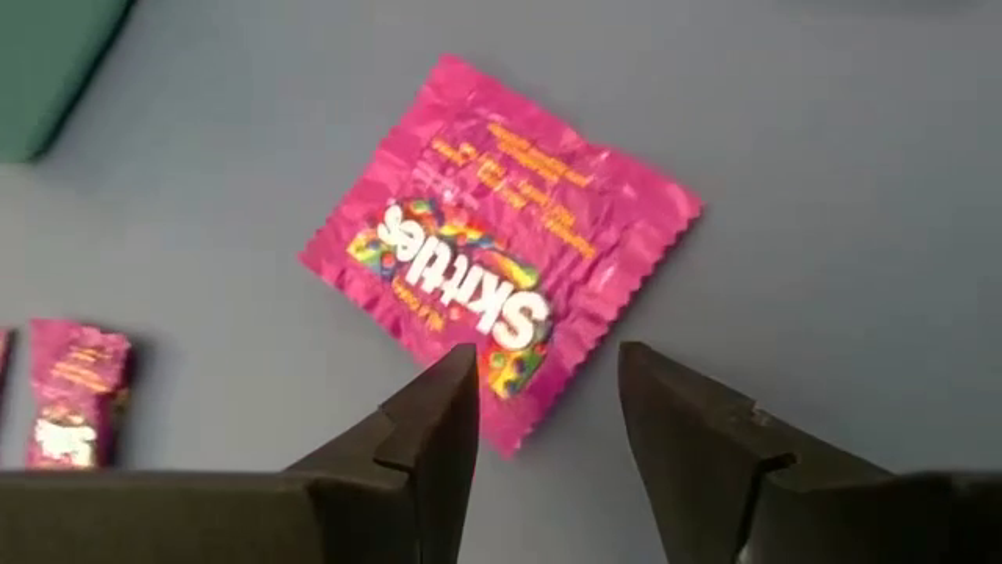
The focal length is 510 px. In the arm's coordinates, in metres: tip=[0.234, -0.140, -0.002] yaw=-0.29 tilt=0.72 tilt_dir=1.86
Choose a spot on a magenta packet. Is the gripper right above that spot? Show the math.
Magenta packet: at (500, 281)
Going straight down, the gripper lands at: (561, 377)
Gap right in the image ≈ -0.013 m
Gap up in the image ≈ 0.023 m
Image right, in the arm's axes = (cos(yaw), sin(yaw)) = (cos(-0.29), sin(-0.29)) = (0.958, -0.286)
Image up, in the arm's axes = (-sin(yaw), cos(yaw)) = (0.286, 0.958)
Move = gap right × image right + gap up × image up = -0.013 × (0.958, -0.286) + 0.023 × (0.286, 0.958) = (-0.006, 0.026) m
Target = tip + move = (0.234, -0.140) + (-0.006, 0.026) = (0.228, -0.114) m
Length of the move = √((-0.006)² + 0.026²) = 0.027 m
Lined up (within 0.02 m)? 0.027 ≥ 0.02, so no
